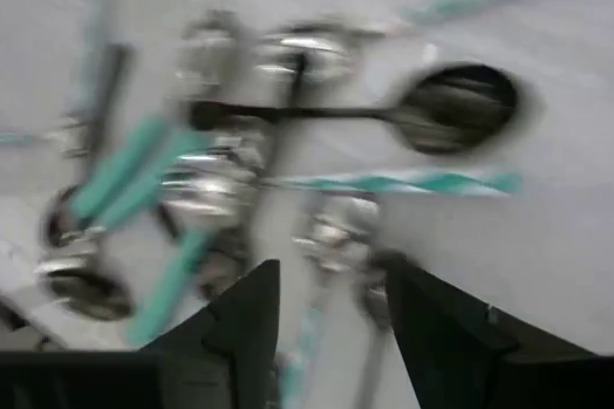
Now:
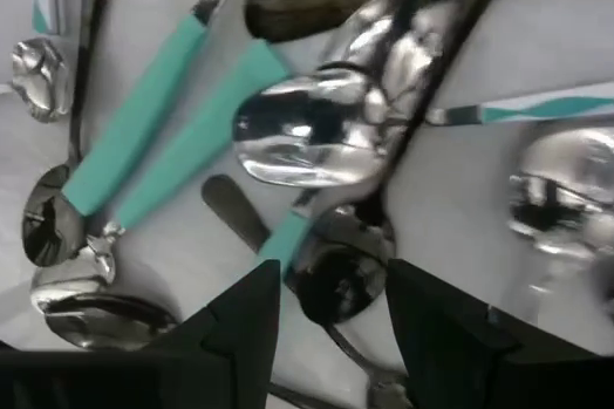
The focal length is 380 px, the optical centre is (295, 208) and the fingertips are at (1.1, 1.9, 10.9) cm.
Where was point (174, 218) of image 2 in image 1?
[134, 225]
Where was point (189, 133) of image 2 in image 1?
[146, 175]
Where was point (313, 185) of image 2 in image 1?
[209, 214]
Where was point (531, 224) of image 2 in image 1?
[318, 248]
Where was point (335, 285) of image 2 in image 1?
[215, 275]
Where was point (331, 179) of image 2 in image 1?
[218, 211]
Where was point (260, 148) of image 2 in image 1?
[179, 192]
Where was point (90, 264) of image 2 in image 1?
[82, 247]
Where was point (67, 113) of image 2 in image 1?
[86, 153]
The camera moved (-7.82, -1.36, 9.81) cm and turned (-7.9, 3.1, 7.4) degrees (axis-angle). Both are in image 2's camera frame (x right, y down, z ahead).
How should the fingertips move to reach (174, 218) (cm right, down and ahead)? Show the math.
In image 1: (134, 225)
Lens distortion: small
Without the rotation = (134, 225) rotated by (7.9, -3.1, -7.4) degrees = (110, 195)
Shift in x = 110 - 174 = -64 px
Pixels from centre = 110 - 295 = -185 px
Depth = (focal length * move right - pixels from centre * move ahead) / shift = (380 * (-7.82) - (-185) * 9.81) / (-64) = (-2971.6 - (-1814.85)) / (-64) = -1156.75 / (-64) = 18.1 cm
Right of the camera = (x - centre x) * depth / focal length = (174 - 295) * 18.1 / 380 = -5.8 cm
Down from the camera = (y - centre y) * depth / focal length = (218 - 208) * 18.1 / 380 = 0.5 cm
From the fingertips = (right, down, depth) - fingertips = (-5.8, 0.5, 18.1) - (1.1, 1.9, 10.9) = (-6.9, -1.4, 7.2) cm
Between the fingers? no
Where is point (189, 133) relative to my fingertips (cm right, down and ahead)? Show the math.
In image 1: (146, 175)
Lens distortion: small
Without the rotation = (146, 175) rotated by (7.9, -3.1, -7.4) degrees = (112, 142)
Shift in x = 112 - 189 = -77 px
Pixels from centre = 112 - 295 = -183 px
Depth = (focal length * move right - pixels from centre * move ahead) / shift = (380 * (-7.82) - (-183) * 9.81) / (-77) = (-2971.6 - (-1795.23)) / (-77) = -1176.37 / (-77) = 15.3 cm
Right of the camera = (x - centre x) * depth / focal length = (189 - 295) * 15.3 / 380 = -4.3 cm
Down from the camera = (y - centre y) * depth / focal length = (133 - 208) * 15.3 / 380 = -3.0 cm
From the fingertips = (right, down, depth) - fingertips = (-4.3, -3.0, 15.3) - (1.1, 1.9, 10.9) = (-5.4, -4.9, 4.4) cm
Between the fingers? no
